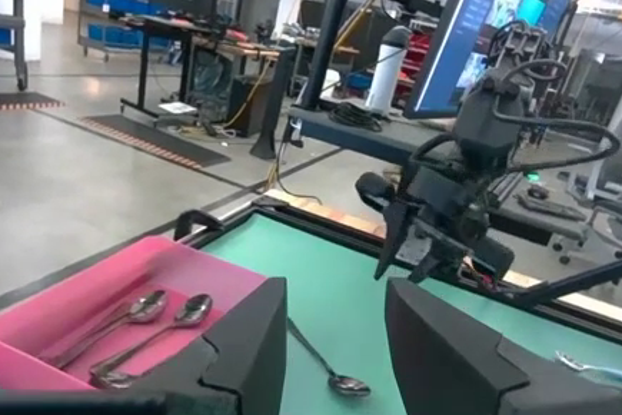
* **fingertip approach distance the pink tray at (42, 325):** 30 cm
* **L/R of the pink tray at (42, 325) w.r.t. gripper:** left
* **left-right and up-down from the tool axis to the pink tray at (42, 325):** left: 27 cm; down: 21 cm
